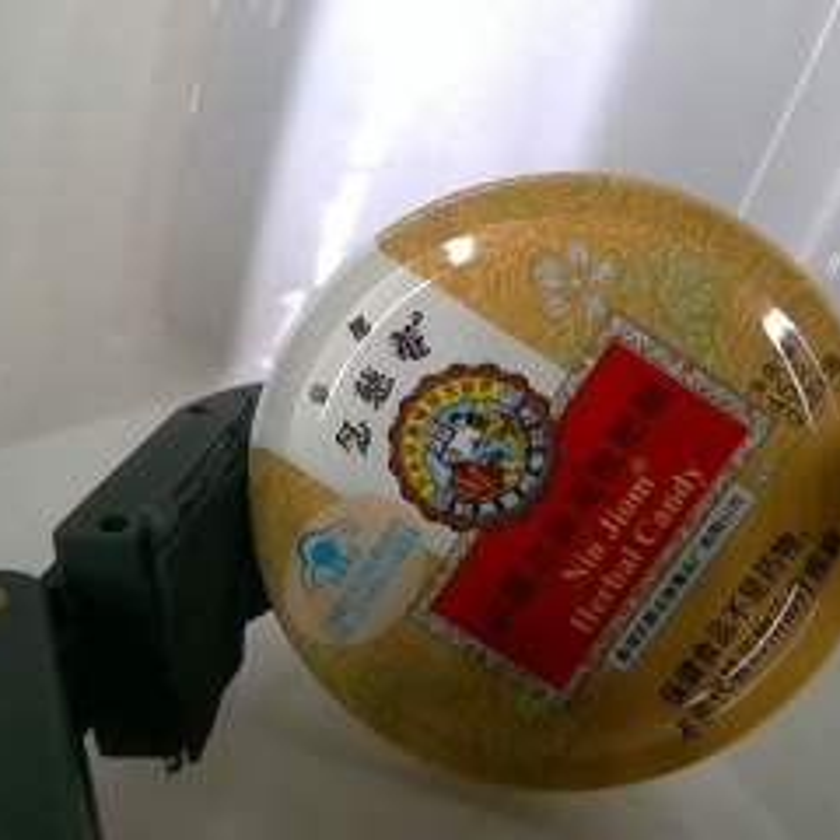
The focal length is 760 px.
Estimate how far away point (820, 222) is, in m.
0.16
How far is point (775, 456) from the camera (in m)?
0.08
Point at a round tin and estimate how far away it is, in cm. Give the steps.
Pixel: (568, 446)
Edge pixels: (568, 176), (568, 785)
Size in the image = 785 − 176 = 609 px
True size ≈ 6.7 cm
Depth = focal length × true size / size in the image = 760 × 6.7 / 609 = 8.4 cm
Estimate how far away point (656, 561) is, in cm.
8.2
